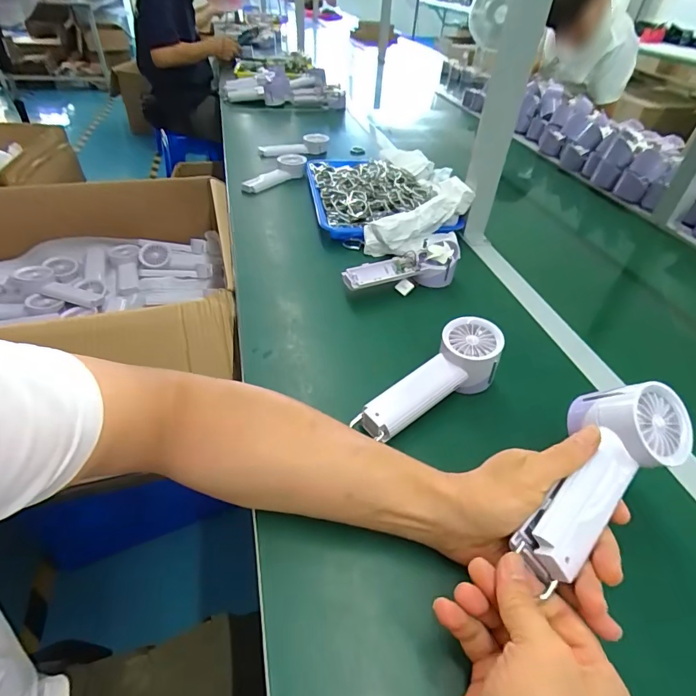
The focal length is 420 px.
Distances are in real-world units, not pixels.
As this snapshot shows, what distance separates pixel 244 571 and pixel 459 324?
36.92 inches

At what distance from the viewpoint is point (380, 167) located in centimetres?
83.9

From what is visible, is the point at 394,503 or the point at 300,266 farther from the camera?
the point at 300,266

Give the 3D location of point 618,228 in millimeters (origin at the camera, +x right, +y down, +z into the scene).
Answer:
(628, -276, 987)

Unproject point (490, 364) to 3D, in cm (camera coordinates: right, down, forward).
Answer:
(14.8, 1.7, 44.3)

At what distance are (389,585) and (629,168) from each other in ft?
3.44

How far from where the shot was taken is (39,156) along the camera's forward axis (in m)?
1.66

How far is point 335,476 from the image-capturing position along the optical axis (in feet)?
1.06

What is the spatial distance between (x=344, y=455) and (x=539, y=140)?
1.32 m

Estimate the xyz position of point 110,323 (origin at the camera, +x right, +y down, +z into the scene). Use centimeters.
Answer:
(-31.7, -3.3, 56.8)

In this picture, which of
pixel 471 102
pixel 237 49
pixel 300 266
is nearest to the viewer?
pixel 300 266

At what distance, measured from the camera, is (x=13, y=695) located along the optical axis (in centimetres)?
30.3

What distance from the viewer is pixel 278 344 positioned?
0.52 metres

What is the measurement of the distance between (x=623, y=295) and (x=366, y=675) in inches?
35.13

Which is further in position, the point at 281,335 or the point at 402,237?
the point at 402,237

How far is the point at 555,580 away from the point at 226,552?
1.00 m

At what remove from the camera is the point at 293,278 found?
0.63m

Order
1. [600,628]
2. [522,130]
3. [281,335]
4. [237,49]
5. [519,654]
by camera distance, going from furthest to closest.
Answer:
[237,49]
[522,130]
[281,335]
[600,628]
[519,654]

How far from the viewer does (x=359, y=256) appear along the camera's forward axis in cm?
69.0

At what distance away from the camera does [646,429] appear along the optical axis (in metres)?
0.32

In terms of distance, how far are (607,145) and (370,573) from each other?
113.7 cm

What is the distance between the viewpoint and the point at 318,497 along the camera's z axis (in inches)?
13.02
